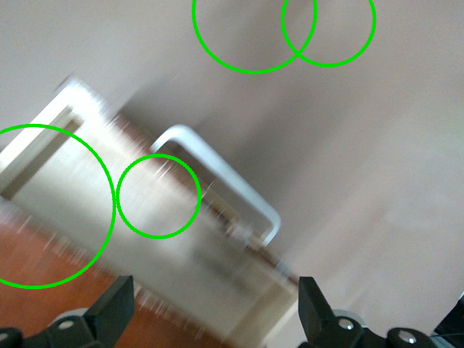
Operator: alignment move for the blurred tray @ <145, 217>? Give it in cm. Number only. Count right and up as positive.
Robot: -7.9, 1.1
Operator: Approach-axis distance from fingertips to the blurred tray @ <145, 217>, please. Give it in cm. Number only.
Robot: 11.8
